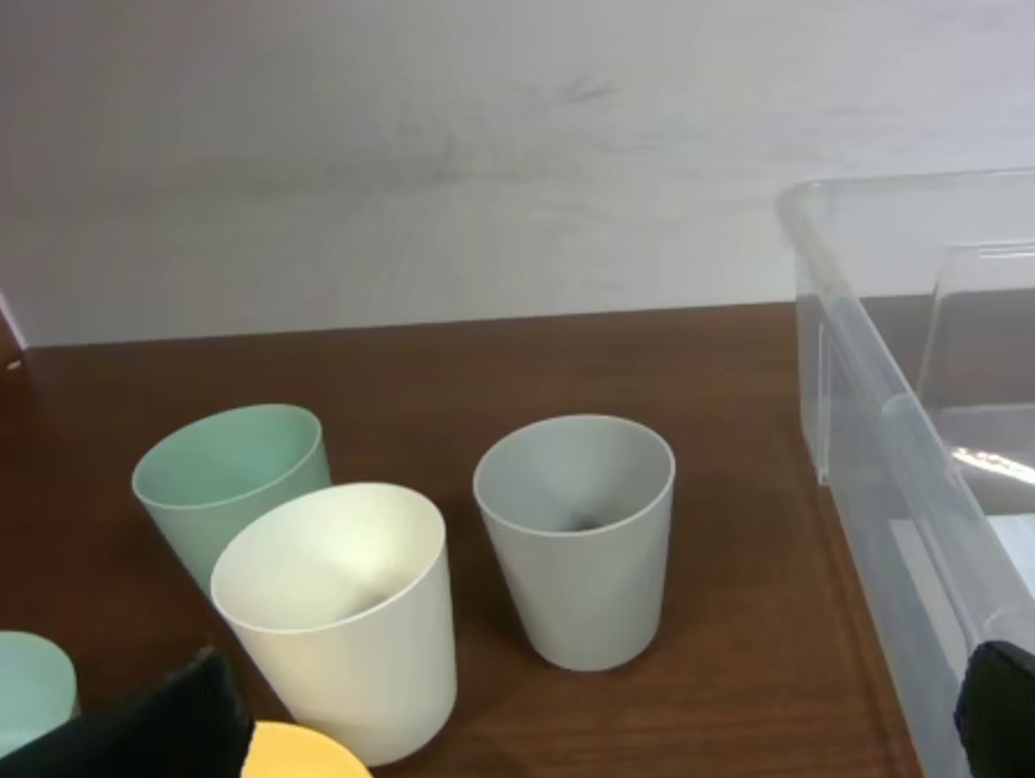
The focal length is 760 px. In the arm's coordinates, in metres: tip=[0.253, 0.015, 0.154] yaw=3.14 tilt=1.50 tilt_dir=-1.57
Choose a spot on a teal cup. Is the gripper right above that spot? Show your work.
Teal cup: pixel (240, 463)
Where the gripper would land: below the image
Gap right in the image ≈ -0.182 m
Gap up in the image ≈ 0.230 m
Image right, in the arm's axes = (cos(yaw), sin(yaw)) = (cos(3.14), sin(3.14)) = (-1.000, 0.002)
Image up, in the arm's axes = (-sin(yaw), cos(yaw)) = (-0.002, -1.000)
Move = gap right × image right + gap up × image up = -0.182 × (-1.000, 0.002) + 0.230 × (-0.002, -1.000) = (0.182, -0.230) m
New position = tip + move = (0.253, 0.015) + (0.182, -0.230) = (0.435, -0.215) m
Length of the move = √(0.182² + (-0.230)²) = 0.293 m
Lined up (within 0.02 m)? 0.293 ≥ 0.02, so no
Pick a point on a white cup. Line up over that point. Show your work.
White cup: pixel (333, 600)
Where the gripper would land: below the image
Gap right in the image ≈ -0.121 m
Gap up in the image ≈ 0.159 m
Image right, in the arm's axes = (cos(yaw), sin(yaw)) = (cos(3.14), sin(3.14)) = (-1.000, 0.002)
Image up, in the arm's axes = (-sin(yaw), cos(yaw)) = (-0.002, -1.000)
Move = gap right × image right + gap up × image up = -0.121 × (-1.000, 0.002) + 0.159 × (-0.002, -1.000) = (0.121, -0.159) m
New position = tip + move = (0.253, 0.015) + (0.121, -0.159) = (0.374, -0.144) m
Length of the move = √(0.121² + (-0.159)²) = 0.200 m
Already lined up (within 0.02 m)? 0.200 ≥ 0.02, so no
